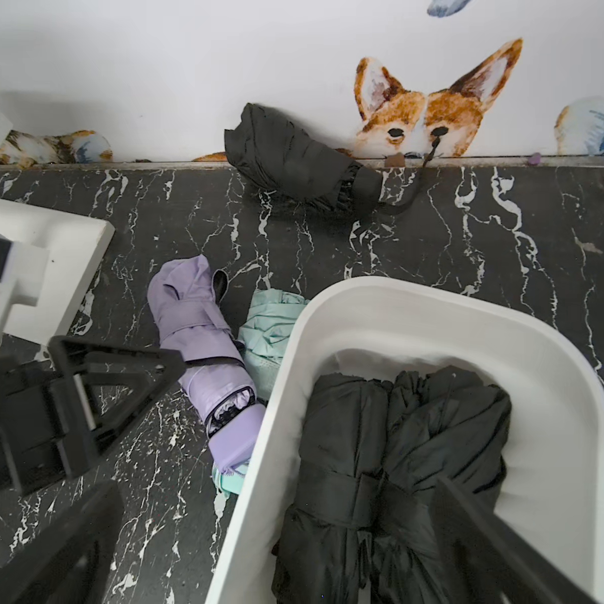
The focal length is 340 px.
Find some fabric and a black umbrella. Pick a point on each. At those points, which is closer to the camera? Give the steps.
Fabric: at (192, 325), depth ≈ 29.1 cm
Black umbrella: at (326, 537), depth ≈ 23.0 cm
Compare the depths: 23.0 < 29.1
Closer: black umbrella
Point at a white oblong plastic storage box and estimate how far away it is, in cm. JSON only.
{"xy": [377, 325], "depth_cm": 24.1}
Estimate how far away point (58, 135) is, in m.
0.46
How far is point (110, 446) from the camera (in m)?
0.18
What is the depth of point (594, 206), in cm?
35.2
